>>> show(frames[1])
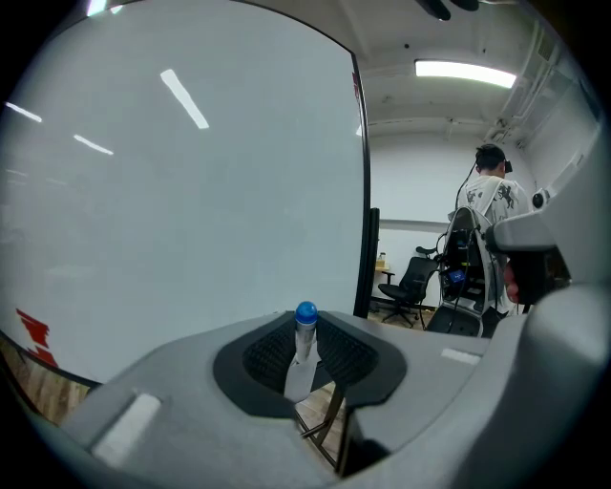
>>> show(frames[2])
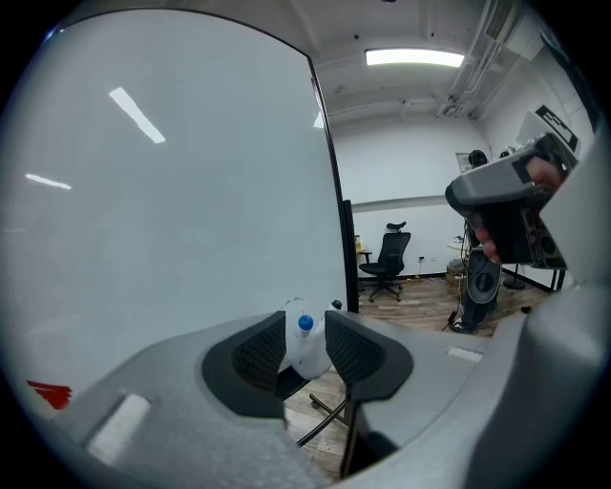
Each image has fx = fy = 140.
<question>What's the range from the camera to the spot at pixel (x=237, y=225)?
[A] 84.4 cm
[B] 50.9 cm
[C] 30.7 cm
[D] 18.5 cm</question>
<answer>D</answer>
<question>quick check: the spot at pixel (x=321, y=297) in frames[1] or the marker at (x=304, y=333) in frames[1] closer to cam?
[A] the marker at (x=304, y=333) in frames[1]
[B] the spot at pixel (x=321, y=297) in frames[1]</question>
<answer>A</answer>
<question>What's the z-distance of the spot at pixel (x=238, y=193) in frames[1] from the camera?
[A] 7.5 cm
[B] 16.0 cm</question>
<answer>B</answer>
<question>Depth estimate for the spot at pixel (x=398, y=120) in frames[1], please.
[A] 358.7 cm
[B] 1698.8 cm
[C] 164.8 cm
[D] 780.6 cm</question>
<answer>C</answer>
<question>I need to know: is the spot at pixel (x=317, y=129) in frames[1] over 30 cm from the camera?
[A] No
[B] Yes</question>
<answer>A</answer>
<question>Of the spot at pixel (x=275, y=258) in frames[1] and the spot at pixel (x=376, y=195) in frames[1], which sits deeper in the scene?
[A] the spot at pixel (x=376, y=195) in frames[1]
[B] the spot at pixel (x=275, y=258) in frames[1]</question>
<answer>A</answer>
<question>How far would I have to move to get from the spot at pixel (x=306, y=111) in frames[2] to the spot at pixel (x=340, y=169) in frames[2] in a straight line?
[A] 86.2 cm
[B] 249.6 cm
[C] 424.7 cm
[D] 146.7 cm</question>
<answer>B</answer>
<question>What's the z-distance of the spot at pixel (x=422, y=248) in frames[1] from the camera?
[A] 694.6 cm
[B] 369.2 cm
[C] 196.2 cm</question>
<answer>C</answer>
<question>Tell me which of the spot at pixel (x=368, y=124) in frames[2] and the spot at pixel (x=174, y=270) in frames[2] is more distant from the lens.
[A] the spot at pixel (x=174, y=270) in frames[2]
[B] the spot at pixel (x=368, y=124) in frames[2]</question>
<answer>B</answer>
